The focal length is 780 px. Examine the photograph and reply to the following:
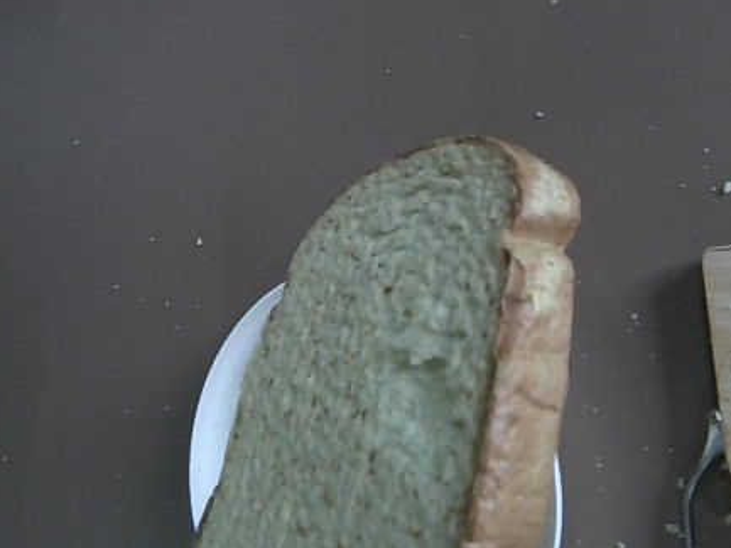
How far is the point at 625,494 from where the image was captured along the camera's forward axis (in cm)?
32.8

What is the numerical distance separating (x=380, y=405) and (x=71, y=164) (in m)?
0.443

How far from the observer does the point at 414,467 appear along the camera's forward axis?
0.509ft

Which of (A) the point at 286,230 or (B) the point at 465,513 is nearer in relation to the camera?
(B) the point at 465,513

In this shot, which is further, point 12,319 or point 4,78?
point 4,78

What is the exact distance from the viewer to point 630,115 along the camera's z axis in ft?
1.117

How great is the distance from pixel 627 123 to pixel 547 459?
232 mm

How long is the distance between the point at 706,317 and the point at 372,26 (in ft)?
0.755

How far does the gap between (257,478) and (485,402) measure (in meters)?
0.071

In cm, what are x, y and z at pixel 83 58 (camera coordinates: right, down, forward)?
(-19.9, -15.3, 55.0)

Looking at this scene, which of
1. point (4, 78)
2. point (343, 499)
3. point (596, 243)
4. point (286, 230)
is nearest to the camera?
point (343, 499)

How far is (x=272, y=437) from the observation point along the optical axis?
0.192 m

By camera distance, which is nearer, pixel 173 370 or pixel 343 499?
pixel 343 499

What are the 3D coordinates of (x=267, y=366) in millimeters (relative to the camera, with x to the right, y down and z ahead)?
(-25, 24, 202)

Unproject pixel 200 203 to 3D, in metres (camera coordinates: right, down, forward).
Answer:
(-0.100, -0.043, 0.475)

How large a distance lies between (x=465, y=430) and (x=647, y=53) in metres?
0.253

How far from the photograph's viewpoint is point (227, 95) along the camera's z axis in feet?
1.549

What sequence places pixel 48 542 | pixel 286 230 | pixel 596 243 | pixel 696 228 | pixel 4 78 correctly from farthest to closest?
pixel 4 78 → pixel 48 542 → pixel 286 230 → pixel 596 243 → pixel 696 228

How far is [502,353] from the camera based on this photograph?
0.479ft

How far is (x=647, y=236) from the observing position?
13.07 inches

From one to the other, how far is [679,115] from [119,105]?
36.2 centimetres

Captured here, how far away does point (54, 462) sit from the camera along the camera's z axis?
52.2cm

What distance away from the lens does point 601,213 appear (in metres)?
0.343
